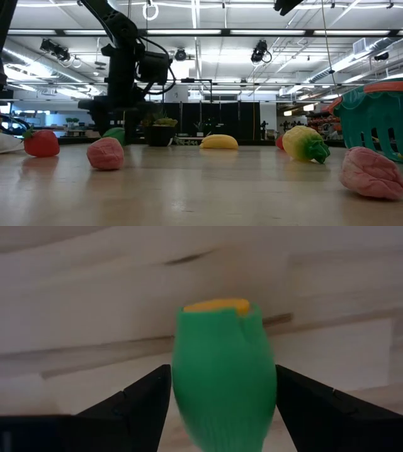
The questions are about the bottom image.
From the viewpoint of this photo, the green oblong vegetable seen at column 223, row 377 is 8.3 centimetres away.
